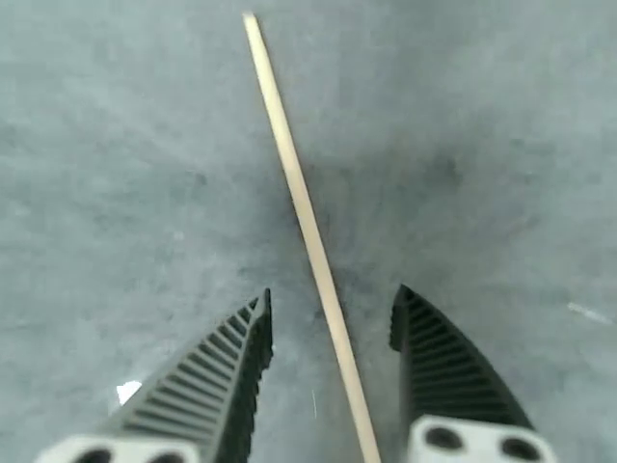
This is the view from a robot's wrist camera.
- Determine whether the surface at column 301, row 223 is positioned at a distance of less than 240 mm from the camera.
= yes
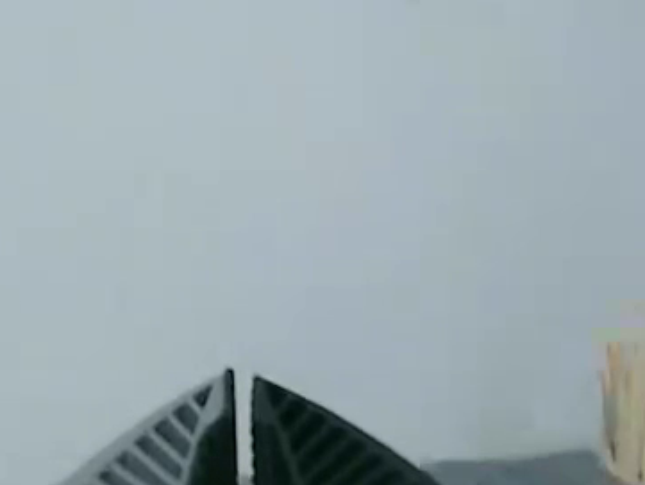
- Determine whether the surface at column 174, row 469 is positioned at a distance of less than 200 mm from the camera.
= yes
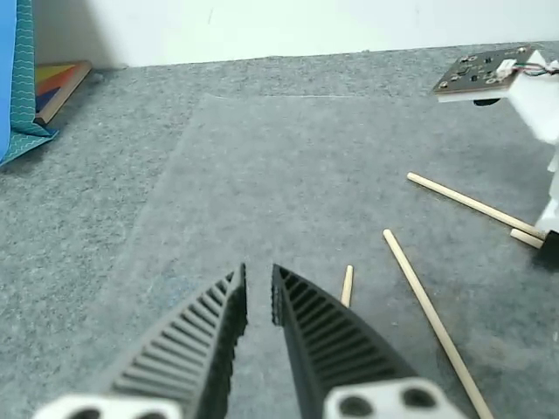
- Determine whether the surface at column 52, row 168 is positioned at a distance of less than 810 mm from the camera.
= yes
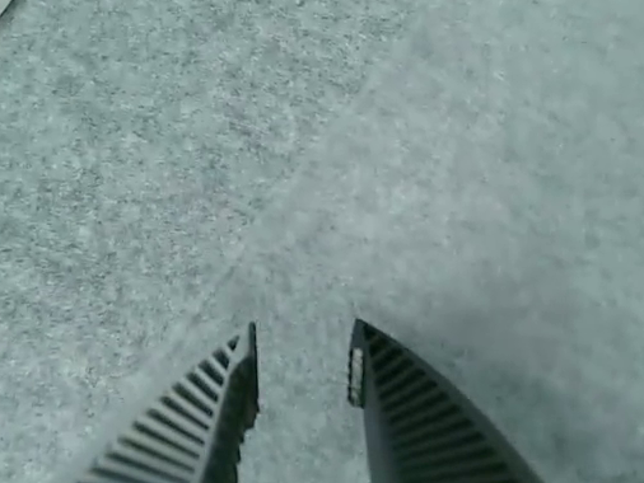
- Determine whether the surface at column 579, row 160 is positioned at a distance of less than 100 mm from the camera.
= no
